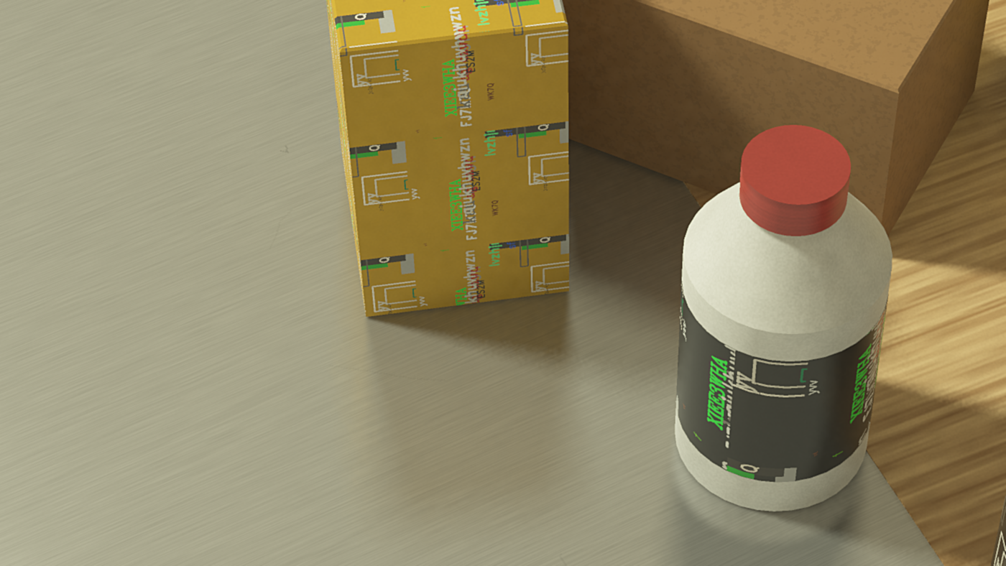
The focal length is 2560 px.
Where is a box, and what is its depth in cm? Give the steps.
Position in the image: (454, 148)
Opposite edges: (343, 158), (567, 135)
Apparent size = √((567 − 343)² + (158 − 135)²) = 225 px
Real size ≈ 6.9 cm
Distance from the camera = focal length × real size / apparent size = 2560 × 6.9 / 225 = 78.5 cm
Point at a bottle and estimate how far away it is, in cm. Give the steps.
Position in the image: (781, 327)
Opposite edges: (680, 309), (883, 326)
Apparent size = √((883 − 680)² + (326 − 309)²) = 204 px
Real size ≈ 5.8 cm
Distance from the camera = focal length × real size / apparent size = 2560 × 5.8 / 204 = 72.8 cm
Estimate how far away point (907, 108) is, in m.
0.81
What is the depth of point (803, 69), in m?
0.80
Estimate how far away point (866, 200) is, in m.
0.83
